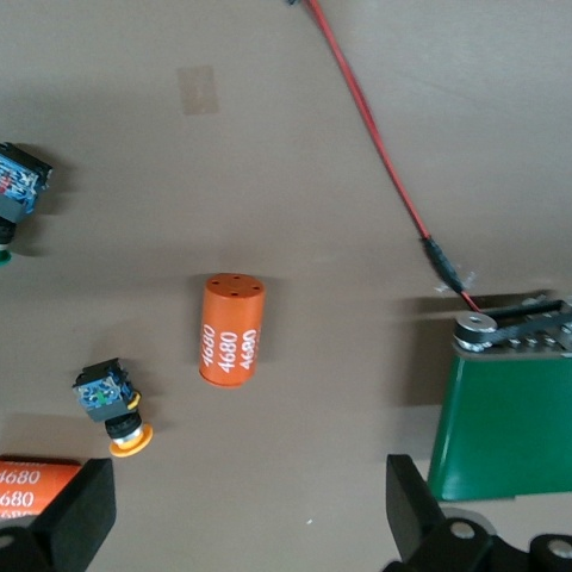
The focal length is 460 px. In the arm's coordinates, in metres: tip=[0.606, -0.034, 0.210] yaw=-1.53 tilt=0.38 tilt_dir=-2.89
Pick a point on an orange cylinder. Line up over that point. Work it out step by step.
Orange cylinder: pixel (232, 306)
Spot straight below the gripper: (244, 247)
Offset right in the image ≈ -0.010 m
Offset up in the image ≈ -0.029 m
Image right, in the arm's axes = (cos(yaw), sin(yaw)) = (cos(-1.53), sin(-1.53)) = (0.041, -0.999)
Image up, in the arm's axes = (-sin(yaw), cos(yaw)) = (0.999, 0.041)
Move = offset right × image right + offset up × image up = -0.010 × (0.041, -0.999) + (-0.029) × (0.999, 0.041) = (-0.029, 0.009) m
New position = tip + move = (0.606, -0.034) + (-0.029, 0.009) = (0.577, -0.025) m
Distance to move = √((-0.029)² + 0.009²) = 0.030 m
Lined up to begin with (within 0.02 m)? 0.030 ≥ 0.02, so no
